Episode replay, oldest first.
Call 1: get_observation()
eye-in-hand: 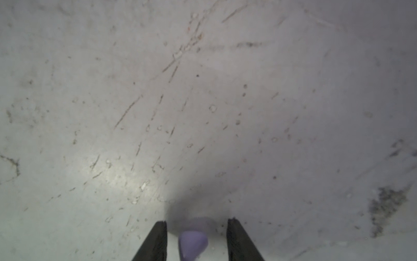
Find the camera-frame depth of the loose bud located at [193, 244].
9.5 cm
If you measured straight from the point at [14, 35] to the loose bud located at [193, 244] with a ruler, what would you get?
13.8 cm
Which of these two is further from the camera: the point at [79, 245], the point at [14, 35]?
The point at [79, 245]
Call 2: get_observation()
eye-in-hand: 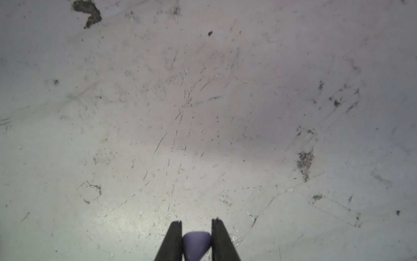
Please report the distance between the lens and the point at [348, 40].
17.7 cm
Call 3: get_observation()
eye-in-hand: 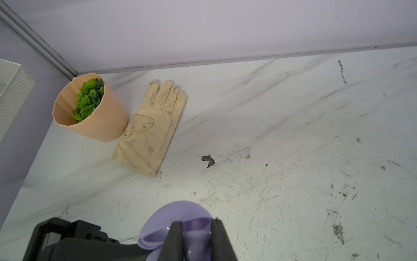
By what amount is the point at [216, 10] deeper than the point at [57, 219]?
28.4 cm
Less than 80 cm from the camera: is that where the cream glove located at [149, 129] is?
Yes
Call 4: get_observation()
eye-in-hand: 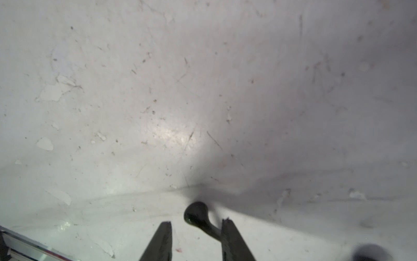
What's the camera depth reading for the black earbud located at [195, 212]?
10.6 cm
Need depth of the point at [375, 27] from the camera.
6.9 cm
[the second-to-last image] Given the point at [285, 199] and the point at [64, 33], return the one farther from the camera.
The point at [64, 33]
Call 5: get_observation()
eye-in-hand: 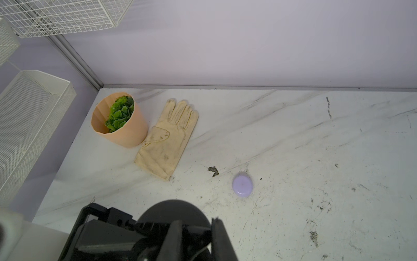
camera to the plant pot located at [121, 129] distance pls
44.5 cm
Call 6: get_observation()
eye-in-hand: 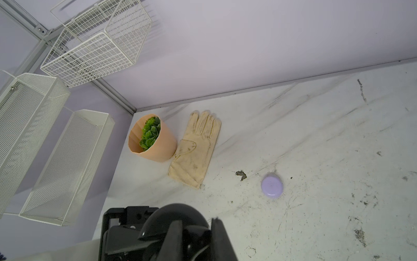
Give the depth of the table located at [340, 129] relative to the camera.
46.2 cm
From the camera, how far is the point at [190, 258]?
6.7 cm
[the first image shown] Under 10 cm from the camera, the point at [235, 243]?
Yes
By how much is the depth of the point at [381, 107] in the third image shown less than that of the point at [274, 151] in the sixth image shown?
10.6 cm
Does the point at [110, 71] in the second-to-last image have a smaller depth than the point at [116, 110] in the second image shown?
No
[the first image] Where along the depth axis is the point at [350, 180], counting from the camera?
9.6 cm
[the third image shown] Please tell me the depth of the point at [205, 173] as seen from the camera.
38.9 cm
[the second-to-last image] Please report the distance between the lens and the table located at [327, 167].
45.8 cm
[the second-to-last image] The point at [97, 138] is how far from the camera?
59.1 cm
